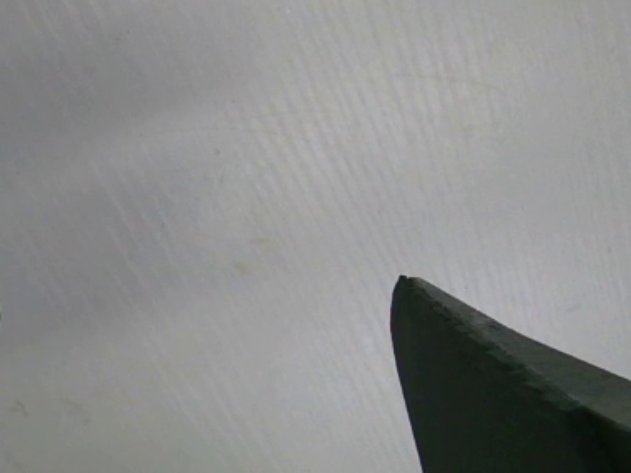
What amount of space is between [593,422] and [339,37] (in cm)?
15.9

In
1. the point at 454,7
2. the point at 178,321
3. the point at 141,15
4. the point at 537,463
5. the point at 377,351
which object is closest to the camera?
the point at 537,463

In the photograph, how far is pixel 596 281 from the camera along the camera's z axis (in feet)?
0.93

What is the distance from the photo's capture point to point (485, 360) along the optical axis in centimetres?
10.6

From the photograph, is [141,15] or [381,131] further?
[381,131]

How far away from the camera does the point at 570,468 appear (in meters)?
0.08

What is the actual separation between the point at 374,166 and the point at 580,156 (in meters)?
0.07

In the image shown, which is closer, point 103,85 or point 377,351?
point 103,85

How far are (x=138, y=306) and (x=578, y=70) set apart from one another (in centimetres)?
16.2

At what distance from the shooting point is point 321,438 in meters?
0.28

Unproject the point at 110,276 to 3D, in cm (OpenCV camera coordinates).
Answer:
(-6.8, 1.3, 23.2)

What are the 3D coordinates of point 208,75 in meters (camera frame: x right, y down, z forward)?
(-0.032, -0.048, 0.212)

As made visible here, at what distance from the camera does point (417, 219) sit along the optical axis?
0.25m

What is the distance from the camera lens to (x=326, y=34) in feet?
0.71

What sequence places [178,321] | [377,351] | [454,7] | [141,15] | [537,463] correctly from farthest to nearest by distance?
1. [377,351]
2. [178,321]
3. [454,7]
4. [141,15]
5. [537,463]

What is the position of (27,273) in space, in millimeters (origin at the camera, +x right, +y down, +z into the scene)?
(-94, 12, 224)

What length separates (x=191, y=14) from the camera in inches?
8.00

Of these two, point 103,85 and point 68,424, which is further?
point 68,424

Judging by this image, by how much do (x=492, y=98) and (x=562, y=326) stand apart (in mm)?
98

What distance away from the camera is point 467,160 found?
0.812 ft

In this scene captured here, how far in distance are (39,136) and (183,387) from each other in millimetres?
105

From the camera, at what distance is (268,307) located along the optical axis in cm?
25.3
